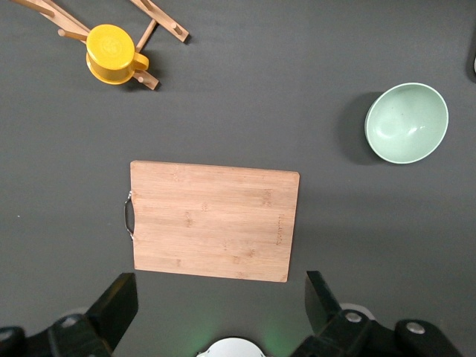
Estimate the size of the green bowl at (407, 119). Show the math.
Actual size ≈ 13.0 cm
Edge pixels: (380, 96), (434, 149)
Apparent size = √((434 − 380)² + (149 − 96)²) = 76 px
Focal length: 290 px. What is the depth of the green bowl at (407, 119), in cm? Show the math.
Distance from the camera = focal length × actual size ÷ apparent size = 290 × 13.0 ÷ 76 = 49.6 cm
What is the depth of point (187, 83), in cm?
53.1
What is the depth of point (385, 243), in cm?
59.0
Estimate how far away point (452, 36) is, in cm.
49.3
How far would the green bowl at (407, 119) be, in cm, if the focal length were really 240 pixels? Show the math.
Distance from the camera = focal length × actual size ÷ apparent size = 240 × 13.0 ÷ 76 = 41.1 cm
